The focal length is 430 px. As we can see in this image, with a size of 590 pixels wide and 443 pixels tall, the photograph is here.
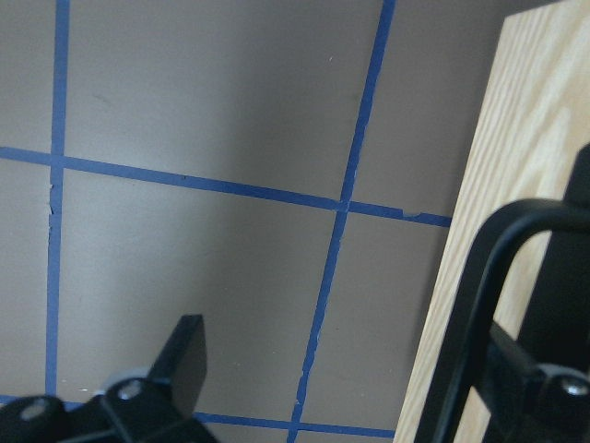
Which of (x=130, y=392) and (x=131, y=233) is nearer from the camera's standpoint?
(x=130, y=392)

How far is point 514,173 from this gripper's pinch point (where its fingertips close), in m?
0.130

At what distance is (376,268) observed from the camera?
0.399 m

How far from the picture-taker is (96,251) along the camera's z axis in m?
0.372

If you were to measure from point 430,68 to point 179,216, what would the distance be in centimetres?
24.2

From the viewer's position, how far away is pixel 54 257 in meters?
0.372

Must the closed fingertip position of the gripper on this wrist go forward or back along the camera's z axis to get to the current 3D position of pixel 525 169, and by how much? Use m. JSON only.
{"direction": "forward", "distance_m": 0.053}

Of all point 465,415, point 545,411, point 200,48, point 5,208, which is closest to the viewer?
point 545,411

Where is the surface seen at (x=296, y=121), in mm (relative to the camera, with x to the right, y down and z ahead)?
(-5, -81, 354)

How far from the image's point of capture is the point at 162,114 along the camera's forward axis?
34.4 cm

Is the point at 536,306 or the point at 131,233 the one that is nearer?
the point at 536,306

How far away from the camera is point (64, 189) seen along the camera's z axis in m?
0.355

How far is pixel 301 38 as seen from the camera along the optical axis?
336mm

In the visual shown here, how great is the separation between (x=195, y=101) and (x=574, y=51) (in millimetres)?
257

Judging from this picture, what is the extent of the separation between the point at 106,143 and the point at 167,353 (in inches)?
10.95

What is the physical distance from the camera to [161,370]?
0.110 metres

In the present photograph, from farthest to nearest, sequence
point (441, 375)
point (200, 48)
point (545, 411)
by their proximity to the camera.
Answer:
point (200, 48)
point (441, 375)
point (545, 411)

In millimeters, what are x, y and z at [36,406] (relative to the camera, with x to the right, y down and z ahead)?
(-57, 40, 92)

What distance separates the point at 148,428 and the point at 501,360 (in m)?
0.091

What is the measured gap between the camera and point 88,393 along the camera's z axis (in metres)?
0.413

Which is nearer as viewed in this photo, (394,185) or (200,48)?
(200,48)

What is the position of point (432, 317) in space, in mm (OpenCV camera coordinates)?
(84, 62, 277)

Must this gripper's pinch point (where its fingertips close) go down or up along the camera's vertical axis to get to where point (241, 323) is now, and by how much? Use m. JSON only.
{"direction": "down", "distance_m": 0.058}

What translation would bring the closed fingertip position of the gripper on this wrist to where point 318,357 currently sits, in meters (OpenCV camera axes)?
(0.004, 0.096, 0.263)

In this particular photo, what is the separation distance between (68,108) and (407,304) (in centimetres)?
33.8

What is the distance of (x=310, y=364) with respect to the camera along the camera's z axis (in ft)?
1.389

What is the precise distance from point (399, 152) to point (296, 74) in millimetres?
109
